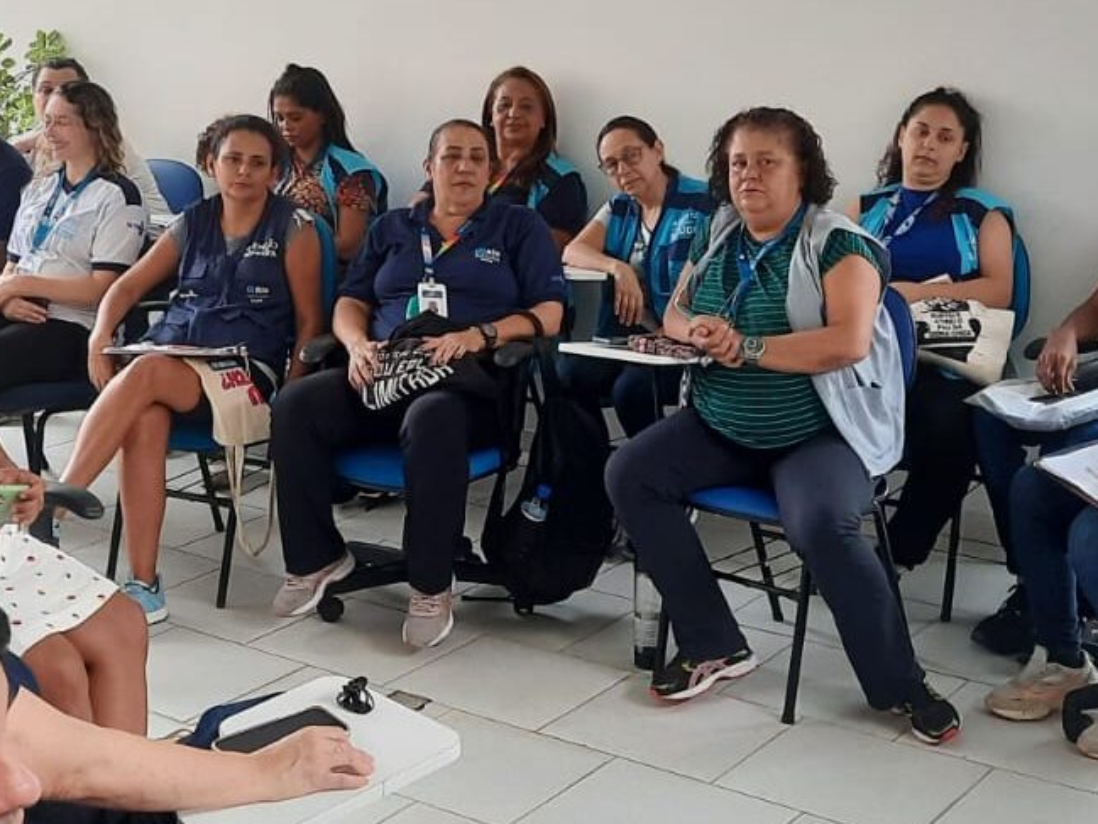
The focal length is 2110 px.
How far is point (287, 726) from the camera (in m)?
2.158
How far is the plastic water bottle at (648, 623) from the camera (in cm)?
461.7
